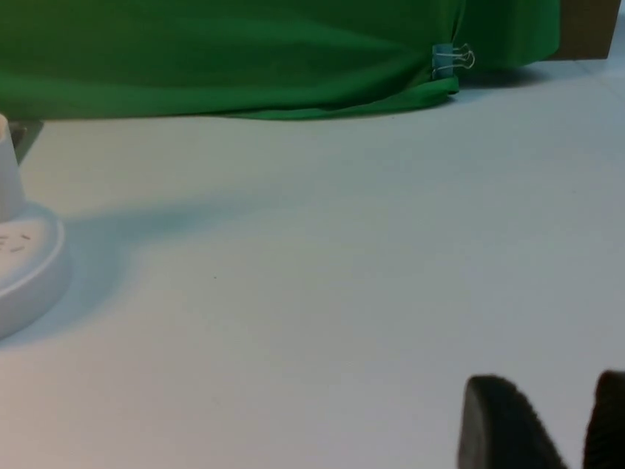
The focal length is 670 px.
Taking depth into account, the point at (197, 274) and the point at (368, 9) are 34.4 cm apart.
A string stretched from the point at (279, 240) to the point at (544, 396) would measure 20.1 cm.
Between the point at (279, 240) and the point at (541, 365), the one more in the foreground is the point at (541, 365).
